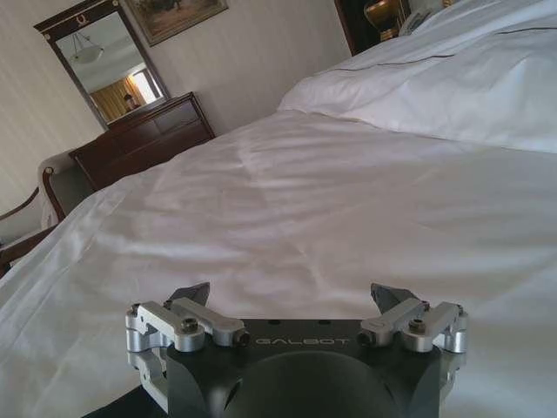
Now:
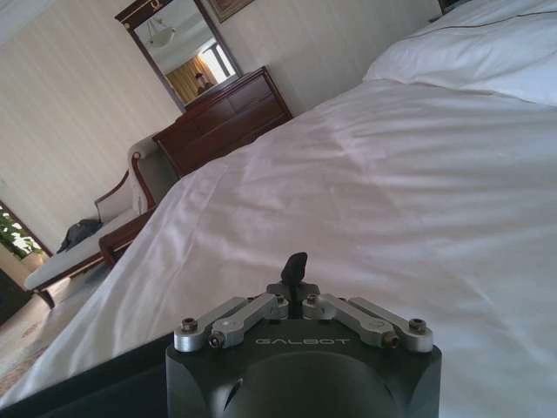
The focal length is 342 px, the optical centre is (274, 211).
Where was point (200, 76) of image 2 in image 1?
[130, 97]
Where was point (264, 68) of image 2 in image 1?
[191, 93]
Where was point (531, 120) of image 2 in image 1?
[373, 139]
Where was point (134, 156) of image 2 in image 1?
[46, 171]
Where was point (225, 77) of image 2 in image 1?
[154, 100]
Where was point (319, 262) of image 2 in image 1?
[198, 247]
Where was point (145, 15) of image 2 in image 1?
[69, 29]
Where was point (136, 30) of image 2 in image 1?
[58, 43]
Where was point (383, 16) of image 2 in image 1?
[304, 59]
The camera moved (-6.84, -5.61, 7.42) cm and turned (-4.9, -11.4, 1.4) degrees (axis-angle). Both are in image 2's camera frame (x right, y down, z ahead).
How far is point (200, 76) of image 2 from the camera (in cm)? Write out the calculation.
Match in image 1: (130, 97)
Lens distortion: small
Without the rotation = (130, 97) rotated by (4.9, 11.4, -1.4) degrees = (199, 74)
Shift in y = 74 - 76 = -2 px, too small to triangulate
Estimated depth ≈ 319.7 cm
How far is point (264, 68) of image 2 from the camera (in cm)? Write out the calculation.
Match in image 1: (191, 93)
Lens distortion: small
Without the rotation = (191, 93) rotated by (4.9, 11.4, -1.4) degrees = (256, 64)
Shift in x = 256 - 264 = -8 px, too small to triangulate
Estimated depth ≈ 276.6 cm
